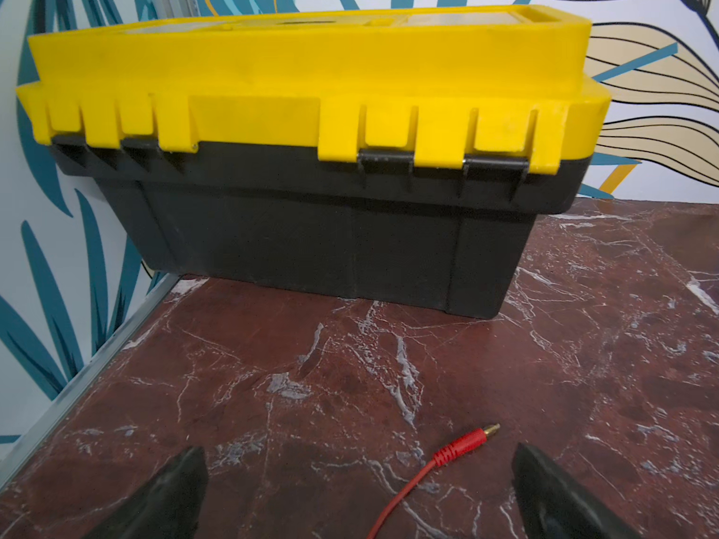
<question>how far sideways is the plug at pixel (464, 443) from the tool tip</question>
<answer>For the fingers to line up with the plug at pixel (464, 443), the hand should shift 6.1 cm right.</answer>
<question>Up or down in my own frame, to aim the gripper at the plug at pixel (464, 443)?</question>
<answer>To aim directly at the plug at pixel (464, 443), the end effector must shift, in its own frame, down.</answer>
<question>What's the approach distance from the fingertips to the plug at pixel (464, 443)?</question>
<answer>Moving straight along its axis, the tool tip reaches the level of the plug at pixel (464, 443) after 6.0 cm.</answer>
